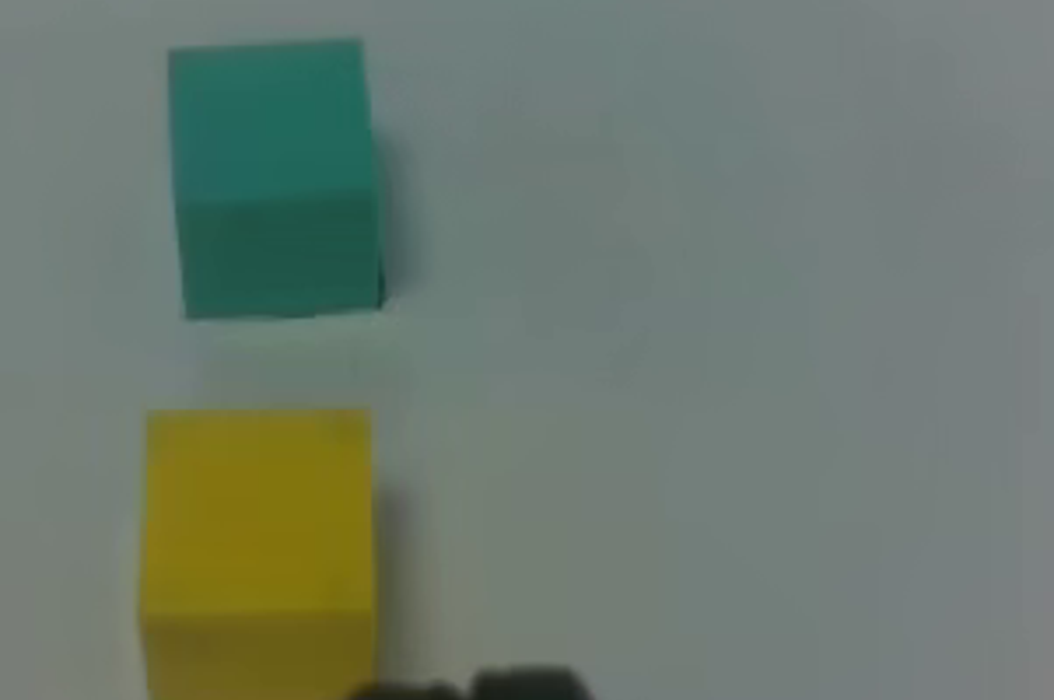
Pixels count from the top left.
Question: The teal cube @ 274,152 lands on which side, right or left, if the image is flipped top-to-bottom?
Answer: left

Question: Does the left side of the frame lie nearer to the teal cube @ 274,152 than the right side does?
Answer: yes

